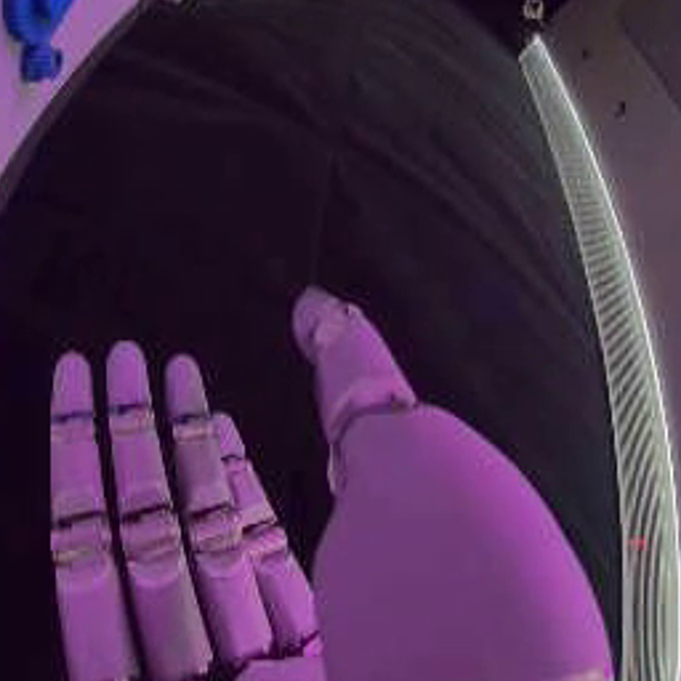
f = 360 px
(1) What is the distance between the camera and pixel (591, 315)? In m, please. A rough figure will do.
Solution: 1.3 m.
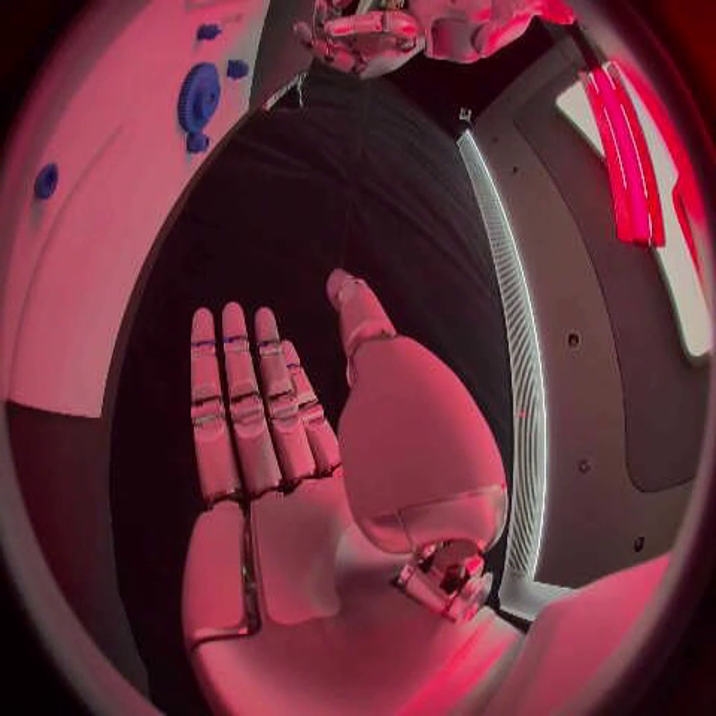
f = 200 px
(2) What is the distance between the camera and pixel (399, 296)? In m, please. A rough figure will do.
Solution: 0.7 m.
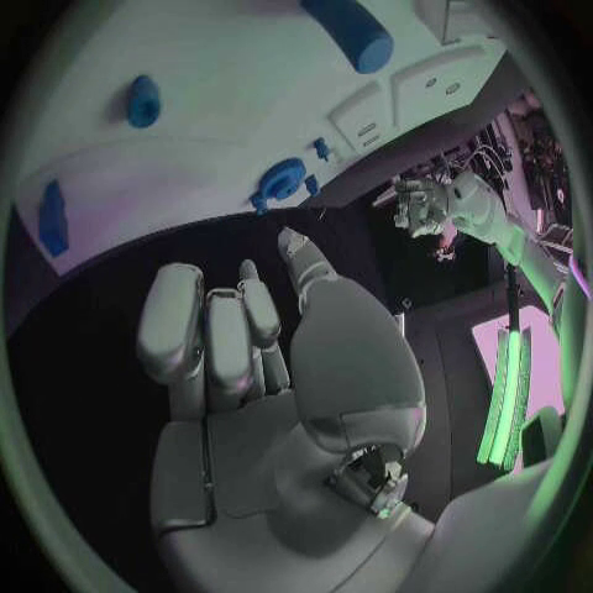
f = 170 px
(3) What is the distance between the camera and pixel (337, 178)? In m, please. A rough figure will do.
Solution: 0.3 m.
